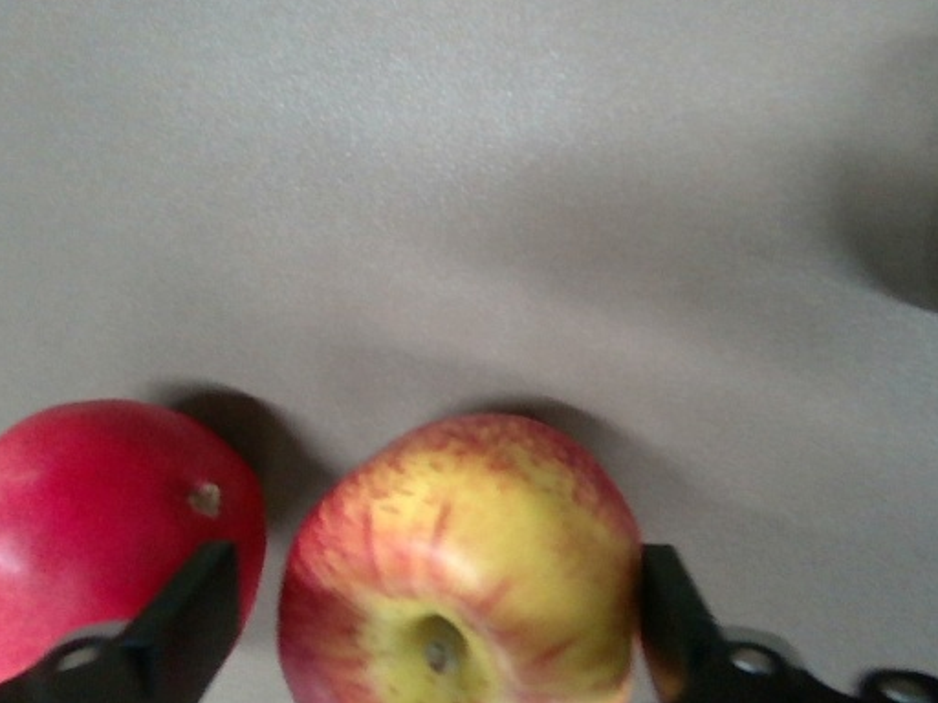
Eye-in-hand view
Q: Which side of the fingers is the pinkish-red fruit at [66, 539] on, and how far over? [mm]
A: left by 71
